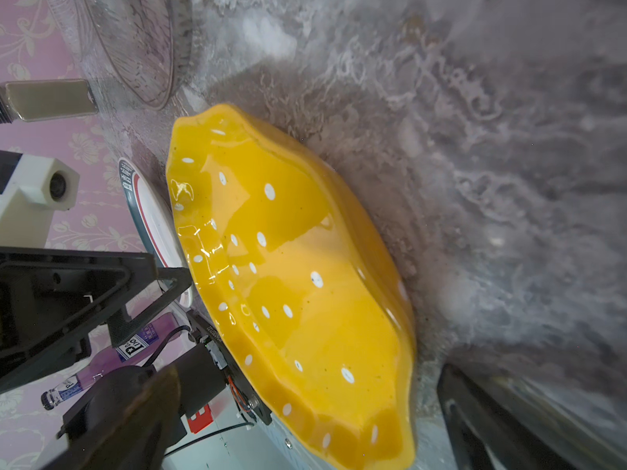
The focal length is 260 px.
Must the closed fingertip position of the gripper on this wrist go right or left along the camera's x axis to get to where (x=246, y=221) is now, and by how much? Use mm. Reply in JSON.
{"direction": "left", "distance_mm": 34}

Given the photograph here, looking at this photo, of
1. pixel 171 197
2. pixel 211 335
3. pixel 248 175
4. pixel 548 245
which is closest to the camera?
pixel 548 245

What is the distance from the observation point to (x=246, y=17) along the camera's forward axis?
0.351 feet

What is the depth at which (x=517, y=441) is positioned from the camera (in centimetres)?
6.5

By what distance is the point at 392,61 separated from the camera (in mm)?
75

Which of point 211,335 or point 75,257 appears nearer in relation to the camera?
point 75,257

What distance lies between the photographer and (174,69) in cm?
16.5

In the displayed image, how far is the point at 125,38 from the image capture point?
0.204 metres

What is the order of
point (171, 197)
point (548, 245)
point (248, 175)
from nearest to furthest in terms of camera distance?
point (548, 245), point (248, 175), point (171, 197)

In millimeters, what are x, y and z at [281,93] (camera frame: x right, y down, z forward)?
(-14, -55, 109)

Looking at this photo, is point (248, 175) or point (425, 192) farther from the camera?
point (248, 175)

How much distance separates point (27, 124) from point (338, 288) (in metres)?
0.585

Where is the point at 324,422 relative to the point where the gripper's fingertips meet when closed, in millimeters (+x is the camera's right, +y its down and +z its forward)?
(10, 61, 73)

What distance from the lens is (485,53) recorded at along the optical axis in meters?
0.061

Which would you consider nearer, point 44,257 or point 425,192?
point 425,192

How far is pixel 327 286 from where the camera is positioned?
0.120 metres

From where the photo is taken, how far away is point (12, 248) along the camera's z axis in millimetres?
128

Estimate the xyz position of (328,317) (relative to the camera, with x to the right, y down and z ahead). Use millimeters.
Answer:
(7, 37, 128)

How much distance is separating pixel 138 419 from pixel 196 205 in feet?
0.441

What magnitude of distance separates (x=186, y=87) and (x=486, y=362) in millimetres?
201

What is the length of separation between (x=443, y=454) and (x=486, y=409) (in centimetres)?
6.7

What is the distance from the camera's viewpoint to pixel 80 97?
351 millimetres

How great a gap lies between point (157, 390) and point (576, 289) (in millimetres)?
118

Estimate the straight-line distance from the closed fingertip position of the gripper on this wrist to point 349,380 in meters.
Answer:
0.050

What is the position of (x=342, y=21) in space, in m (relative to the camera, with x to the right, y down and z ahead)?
(0.009, -0.061, 0.080)

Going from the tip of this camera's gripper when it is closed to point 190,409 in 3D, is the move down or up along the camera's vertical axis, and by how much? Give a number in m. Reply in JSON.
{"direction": "down", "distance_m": 0.135}
